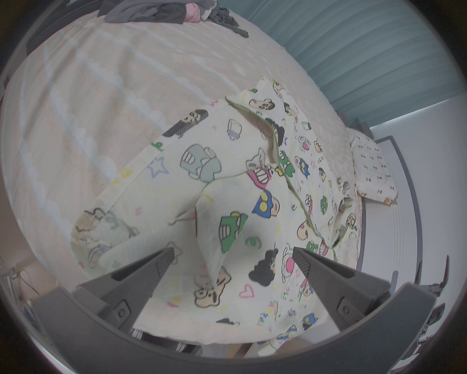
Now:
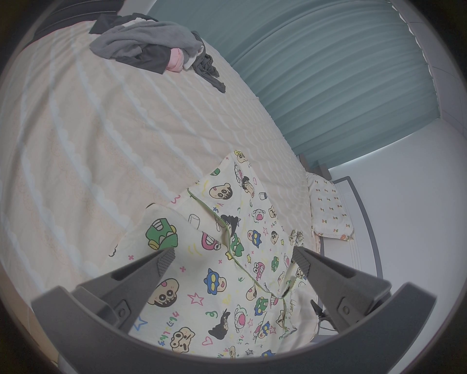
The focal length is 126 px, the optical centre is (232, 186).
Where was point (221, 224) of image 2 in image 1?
[266, 130]
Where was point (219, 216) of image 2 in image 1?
[263, 119]
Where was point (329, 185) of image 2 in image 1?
[372, 143]
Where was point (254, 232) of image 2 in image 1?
[301, 161]
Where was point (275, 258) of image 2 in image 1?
[324, 198]
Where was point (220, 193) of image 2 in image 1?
[260, 106]
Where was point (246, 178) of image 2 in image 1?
[287, 104]
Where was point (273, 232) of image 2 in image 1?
[320, 169]
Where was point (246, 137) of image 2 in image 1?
[279, 74]
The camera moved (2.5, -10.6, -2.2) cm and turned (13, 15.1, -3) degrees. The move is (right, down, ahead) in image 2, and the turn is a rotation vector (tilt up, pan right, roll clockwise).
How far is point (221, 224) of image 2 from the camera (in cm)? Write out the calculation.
Match in image 1: (266, 130)
Lens distortion: small
Corrected for the turn = (266, 130) rotated by (-13, -15.1, 3) degrees = (233, 164)
Disparity in y = 164 - 224 = -60 px
Pixels from centre = 164 - 186 = -22 px
Depth = (focal length * move down - pixels from centre * move ahead) / disparity = (126 * (-10.6) - (-22) * (-2.2)) / (-60) = (-1335.6 - 48.4) / (-60) = -1384 / (-60) = 23.1 cm
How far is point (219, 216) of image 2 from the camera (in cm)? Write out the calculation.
Match in image 1: (263, 119)
Lens distortion: too large to triangulate
Estimated depth: about 20.9 cm
